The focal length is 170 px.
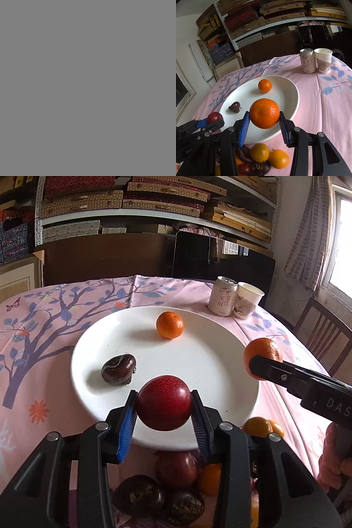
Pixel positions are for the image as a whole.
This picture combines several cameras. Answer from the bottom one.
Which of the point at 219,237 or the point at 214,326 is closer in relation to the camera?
the point at 214,326

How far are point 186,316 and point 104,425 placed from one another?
10.55 inches

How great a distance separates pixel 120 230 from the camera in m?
0.834

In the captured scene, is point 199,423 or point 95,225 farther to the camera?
point 95,225

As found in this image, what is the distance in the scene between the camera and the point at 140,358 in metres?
0.238

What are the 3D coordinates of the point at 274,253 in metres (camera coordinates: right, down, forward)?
(0.947, -0.911, 1.159)

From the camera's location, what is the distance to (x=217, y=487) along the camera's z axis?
10.5 centimetres

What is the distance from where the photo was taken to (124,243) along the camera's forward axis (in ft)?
2.792

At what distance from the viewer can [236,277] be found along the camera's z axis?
1170mm

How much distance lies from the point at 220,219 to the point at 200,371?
1.197 m

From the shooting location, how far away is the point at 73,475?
0.347 feet

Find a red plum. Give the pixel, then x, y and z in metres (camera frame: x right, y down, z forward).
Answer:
(163, 406), at (-0.007, 0.033, 0.098)

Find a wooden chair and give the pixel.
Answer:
[328,327]

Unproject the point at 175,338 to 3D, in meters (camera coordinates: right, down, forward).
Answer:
(-0.001, -0.023, 0.288)

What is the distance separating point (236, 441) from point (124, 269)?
1.121 m

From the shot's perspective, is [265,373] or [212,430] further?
[265,373]

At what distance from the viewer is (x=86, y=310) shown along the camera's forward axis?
1.060ft

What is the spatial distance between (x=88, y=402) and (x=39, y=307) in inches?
13.58

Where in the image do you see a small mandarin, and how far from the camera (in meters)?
(168, 325), 0.265 meters

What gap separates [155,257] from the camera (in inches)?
38.28

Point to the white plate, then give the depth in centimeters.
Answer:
(220, 366), 25.7 centimeters

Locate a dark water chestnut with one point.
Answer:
[119, 368]
